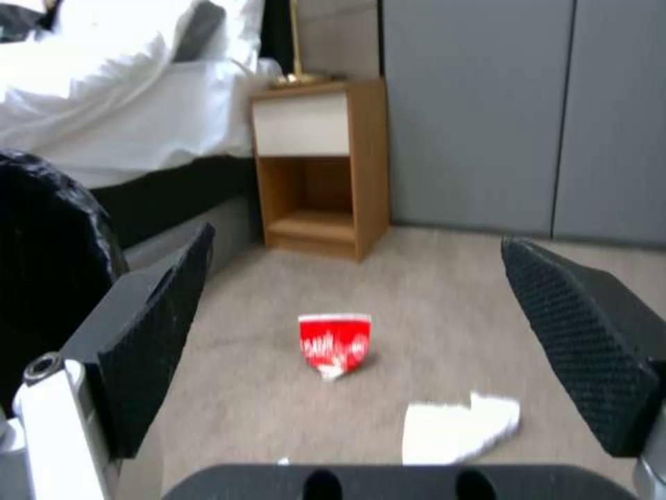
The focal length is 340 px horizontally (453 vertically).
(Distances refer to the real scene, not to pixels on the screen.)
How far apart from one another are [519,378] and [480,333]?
0.414 feet

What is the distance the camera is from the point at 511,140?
103.4cm

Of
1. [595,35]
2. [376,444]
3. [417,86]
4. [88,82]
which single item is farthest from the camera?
[417,86]

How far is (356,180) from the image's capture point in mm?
1025

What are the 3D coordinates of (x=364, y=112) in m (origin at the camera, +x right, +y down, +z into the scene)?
(0.097, -0.315, 1.032)

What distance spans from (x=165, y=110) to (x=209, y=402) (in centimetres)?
57.5

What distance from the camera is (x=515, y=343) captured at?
0.682 meters

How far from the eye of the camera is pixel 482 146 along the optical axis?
1080 millimetres

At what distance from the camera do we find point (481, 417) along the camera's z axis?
530 millimetres

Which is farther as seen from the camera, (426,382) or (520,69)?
(520,69)

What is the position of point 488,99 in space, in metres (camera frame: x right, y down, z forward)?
(0.480, -0.349, 1.037)

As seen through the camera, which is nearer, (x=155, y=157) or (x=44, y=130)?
(x=44, y=130)

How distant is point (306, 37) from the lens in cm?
125.2

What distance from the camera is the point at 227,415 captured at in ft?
2.047

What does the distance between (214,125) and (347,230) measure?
482mm

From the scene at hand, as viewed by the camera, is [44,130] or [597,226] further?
[597,226]

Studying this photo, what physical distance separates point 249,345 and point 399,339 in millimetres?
344

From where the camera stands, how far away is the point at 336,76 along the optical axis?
48.91 inches

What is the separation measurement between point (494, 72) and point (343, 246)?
60.7 centimetres

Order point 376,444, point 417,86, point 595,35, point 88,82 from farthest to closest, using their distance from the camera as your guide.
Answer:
point 417,86
point 595,35
point 88,82
point 376,444

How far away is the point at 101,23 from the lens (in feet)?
2.883

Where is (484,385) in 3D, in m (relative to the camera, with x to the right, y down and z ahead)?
(0.274, 0.182, 0.605)

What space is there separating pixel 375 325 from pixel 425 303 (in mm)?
145
